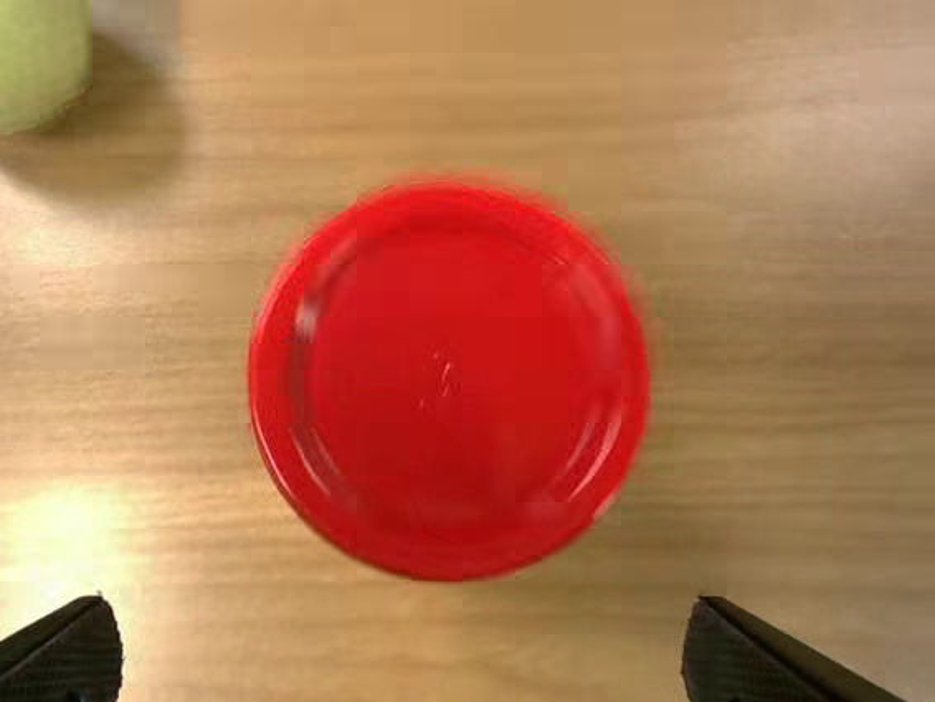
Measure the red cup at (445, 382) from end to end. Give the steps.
True size ~ 6.1 cm
Endpoints: (250, 382), (648, 382)
Apparent size = 648 - 250 = 398 px
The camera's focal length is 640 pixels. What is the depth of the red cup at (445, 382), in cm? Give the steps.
Distance from the camera = focal length * true size / apparent size = 640 * 6.1 / 398 = 9.8 cm
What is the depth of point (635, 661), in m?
0.206
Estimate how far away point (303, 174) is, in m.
0.216
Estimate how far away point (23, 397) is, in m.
0.211
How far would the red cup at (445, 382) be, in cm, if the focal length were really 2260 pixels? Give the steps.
Distance from the camera = focal length * true size / apparent size = 2260 * 6.1 / 398 = 34.6 cm
